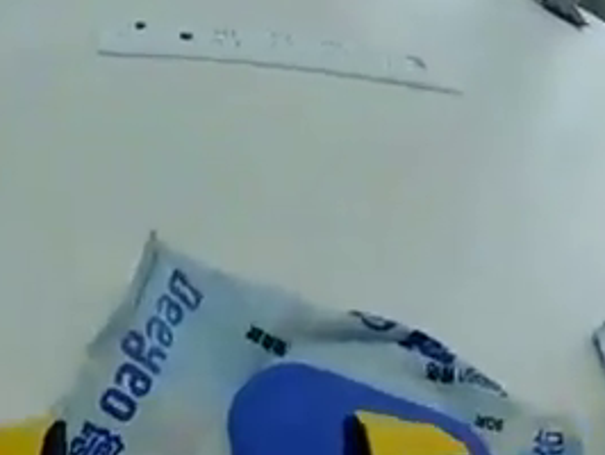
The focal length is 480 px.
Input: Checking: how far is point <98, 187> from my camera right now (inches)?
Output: 8.2
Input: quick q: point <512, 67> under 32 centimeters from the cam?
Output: No.
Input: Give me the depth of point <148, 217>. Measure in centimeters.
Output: 20.9
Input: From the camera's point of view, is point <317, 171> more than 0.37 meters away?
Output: No.
